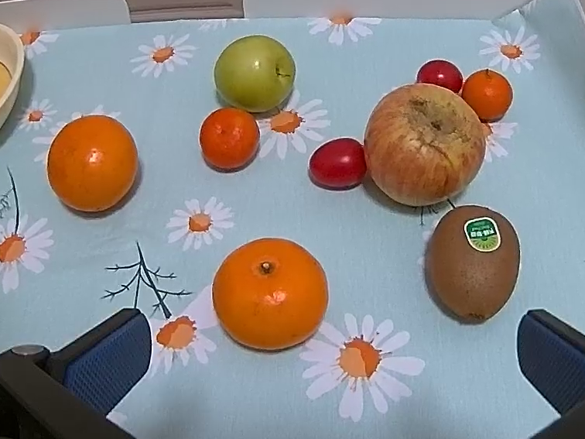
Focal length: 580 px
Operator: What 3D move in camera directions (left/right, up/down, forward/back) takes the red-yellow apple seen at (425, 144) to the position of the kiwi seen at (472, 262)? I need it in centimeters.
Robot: right 2.1 centimetres, down 6.1 centimetres and back 2.3 centimetres
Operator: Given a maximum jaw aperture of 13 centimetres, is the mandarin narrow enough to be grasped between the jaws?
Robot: yes
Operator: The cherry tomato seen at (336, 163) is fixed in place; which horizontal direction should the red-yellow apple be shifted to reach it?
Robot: left
